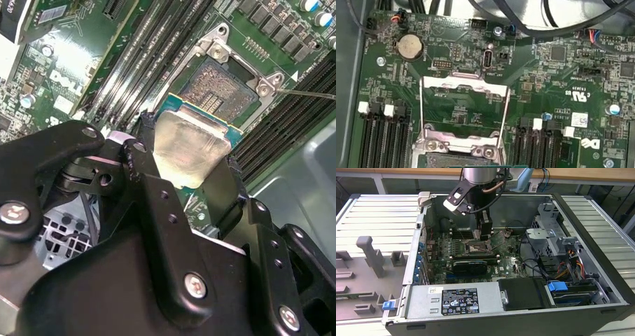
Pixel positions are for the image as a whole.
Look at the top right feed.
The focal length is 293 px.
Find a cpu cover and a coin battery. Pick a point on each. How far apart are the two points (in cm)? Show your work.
Cpu cover: at (464, 80), depth ≈ 24.0 cm
Coin battery: at (409, 47), depth ≈ 23.8 cm
Difference across the image ≈ 5.3 cm
Depth difference = 24.0 − 23.8 = 0.2 cm
Distance = √(difference across the image² + depth difference²) = √(5.3² + 0.2²) = 5.3 cm
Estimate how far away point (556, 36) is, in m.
0.243
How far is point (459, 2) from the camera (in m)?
0.261
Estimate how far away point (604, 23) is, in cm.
25.5
